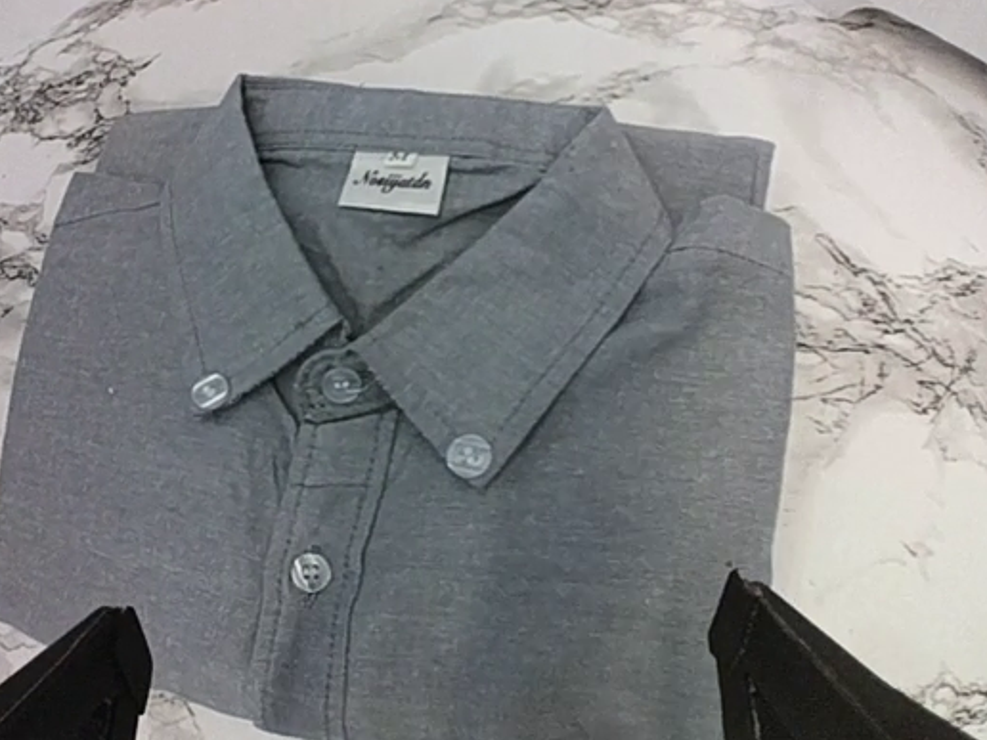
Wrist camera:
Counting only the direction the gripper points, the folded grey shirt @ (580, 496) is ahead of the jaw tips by 6.7 centimetres.
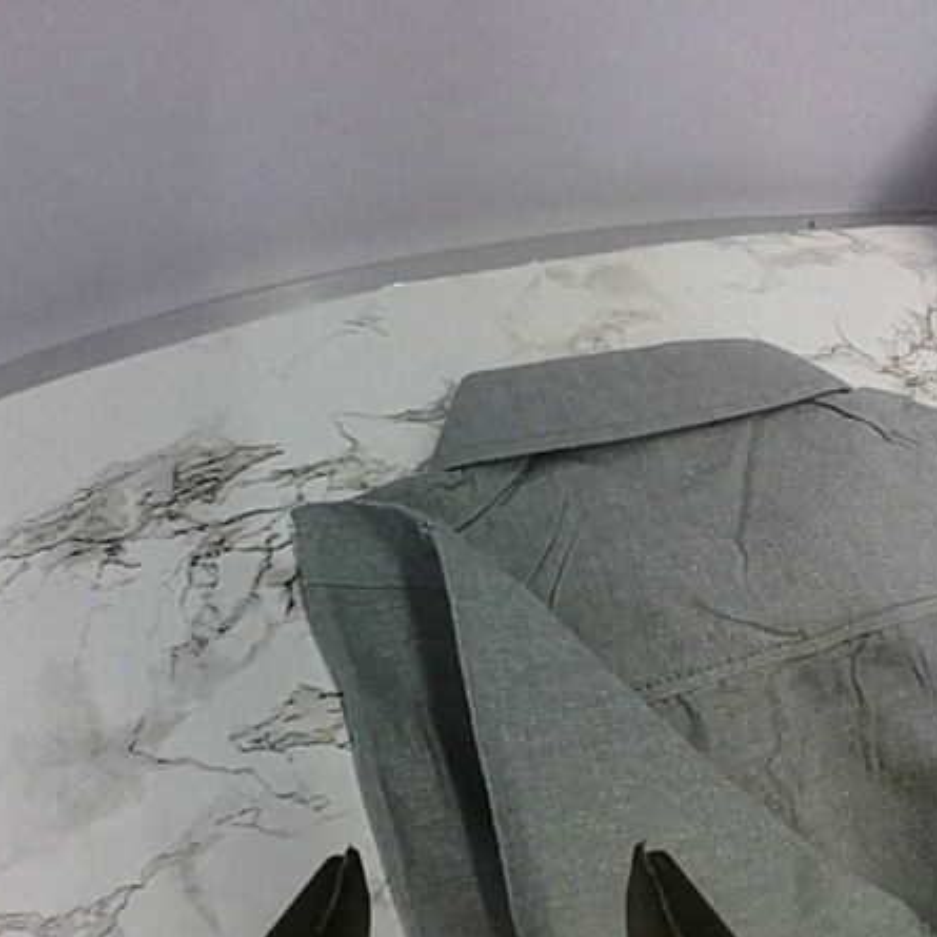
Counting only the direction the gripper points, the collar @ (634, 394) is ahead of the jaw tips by 18.0 centimetres.
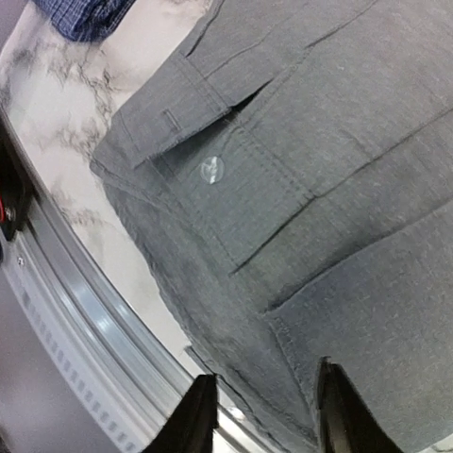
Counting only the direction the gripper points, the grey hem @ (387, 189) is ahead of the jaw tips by 5.8 centimetres.
